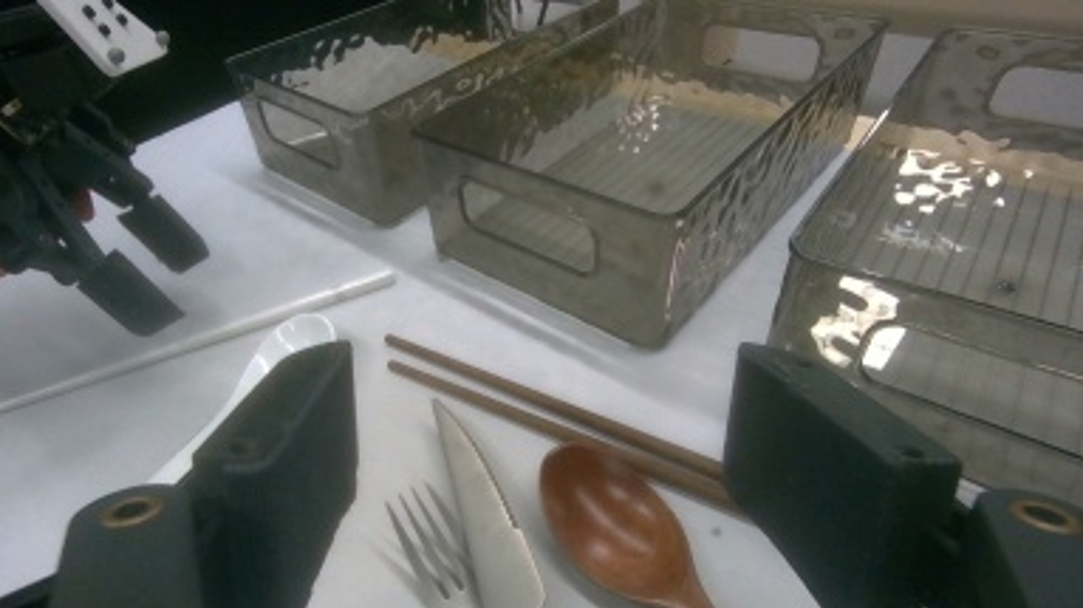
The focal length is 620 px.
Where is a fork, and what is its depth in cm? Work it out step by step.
Position in the image: (434, 550)
Opposite edges: (419, 587), (467, 568)
Size in pixels = √((467 − 419)² + (587 − 568)²) = 52 px
Physical size ≈ 1.8 cm
Depth = focal length × physical size ÷ size in pixels = 620 × 1.8 ÷ 52 = 21.5 cm
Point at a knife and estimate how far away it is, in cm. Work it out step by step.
Position in the image: (510, 586)
Opposite edges: (466, 543), (519, 530)
Size in pixels = √((519 − 466)² + (543 − 530)²) = 55 px
Physical size ≈ 1.9 cm
Depth = focal length × physical size ÷ size in pixels = 620 × 1.9 ÷ 55 = 21.4 cm
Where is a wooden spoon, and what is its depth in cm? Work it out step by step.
Position in the image: (612, 521)
Opposite edges: (627, 597), (685, 539)
Size in pixels = √((685 − 627)² + (597 − 539)²) = 82 px
Physical size ≈ 2.9 cm
Depth = focal length × physical size ÷ size in pixels = 620 × 2.9 ÷ 82 = 21.9 cm
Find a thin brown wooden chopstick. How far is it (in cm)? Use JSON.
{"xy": [566, 411], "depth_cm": 27.0}
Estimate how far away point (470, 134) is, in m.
0.350
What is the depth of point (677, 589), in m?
0.199
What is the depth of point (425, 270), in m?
0.356
